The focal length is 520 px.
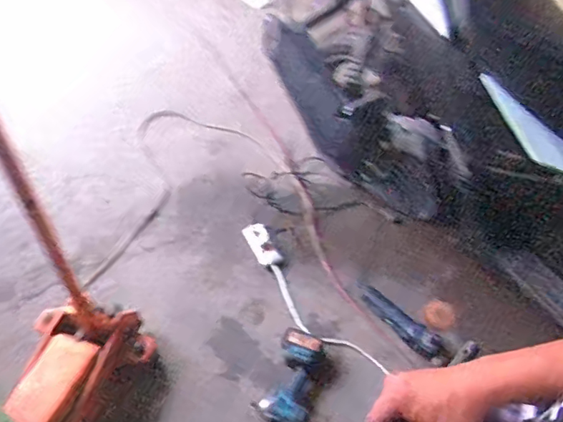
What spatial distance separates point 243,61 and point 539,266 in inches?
57.61

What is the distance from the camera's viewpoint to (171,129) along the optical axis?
209.9 cm

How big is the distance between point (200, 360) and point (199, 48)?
133.4 cm

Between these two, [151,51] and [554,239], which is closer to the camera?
[554,239]

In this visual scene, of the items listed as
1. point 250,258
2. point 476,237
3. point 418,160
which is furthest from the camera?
point 250,258

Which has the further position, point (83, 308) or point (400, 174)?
point (400, 174)

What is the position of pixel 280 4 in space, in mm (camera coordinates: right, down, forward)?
(-7, -1049, 2670)

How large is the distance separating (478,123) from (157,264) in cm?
111.8

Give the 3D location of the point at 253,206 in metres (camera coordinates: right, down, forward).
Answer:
(-0.096, -0.016, 1.815)

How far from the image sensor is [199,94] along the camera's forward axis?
7.308 ft

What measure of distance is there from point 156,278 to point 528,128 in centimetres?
121.0

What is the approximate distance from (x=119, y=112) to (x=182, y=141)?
1.126ft

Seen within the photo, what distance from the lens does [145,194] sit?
1.910m

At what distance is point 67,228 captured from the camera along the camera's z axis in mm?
1859

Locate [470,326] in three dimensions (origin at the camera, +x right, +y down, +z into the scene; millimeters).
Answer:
(492, 301, 1347)

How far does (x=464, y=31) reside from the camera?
1.242 meters

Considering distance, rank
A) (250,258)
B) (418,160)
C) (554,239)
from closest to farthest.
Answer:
1. (554,239)
2. (418,160)
3. (250,258)

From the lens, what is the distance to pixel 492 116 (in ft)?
3.782

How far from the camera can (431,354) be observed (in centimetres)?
141.6

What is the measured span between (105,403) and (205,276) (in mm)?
527

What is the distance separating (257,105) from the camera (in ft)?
7.130

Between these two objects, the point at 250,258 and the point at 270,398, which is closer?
the point at 270,398

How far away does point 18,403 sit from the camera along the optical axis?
128.5cm
